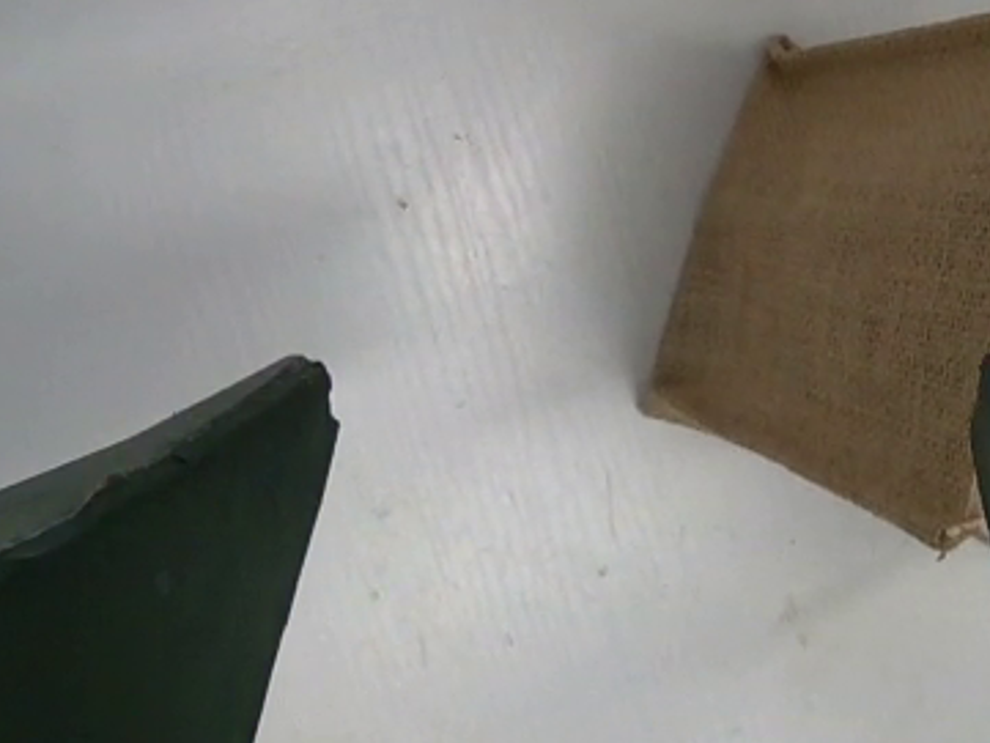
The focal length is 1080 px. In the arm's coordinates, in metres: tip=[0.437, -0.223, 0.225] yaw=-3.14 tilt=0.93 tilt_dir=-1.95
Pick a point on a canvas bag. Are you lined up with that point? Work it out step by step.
Canvas bag: at (856, 248)
Going straight down, the gripper lands at: (375, 279)
Gap right in the picture ≈ 0.112 m
Gap up in the picture ≈ 0.012 m
Picture right, in the arm's axes = (cos(yaw), sin(yaw)) = (cos(-3.14), sin(-3.14)) = (-1.000, -0.002)
Picture up, in the arm's axes = (-sin(yaw), cos(yaw)) = (0.002, -1.000)
Move = gap right · picture right + gap up · picture up = 0.112 · (-1.000, -0.002) + 0.012 · (0.002, -1.000) = (-0.112, -0.012) m
Target = tip + move = (0.437, -0.223) + (-0.112, -0.012) = (0.325, -0.235) m
Length of the move = √((-0.112)² + (-0.012)²) = 0.113 m
Lined up (within 0.02 m)? 0.113 ≥ 0.02, so no
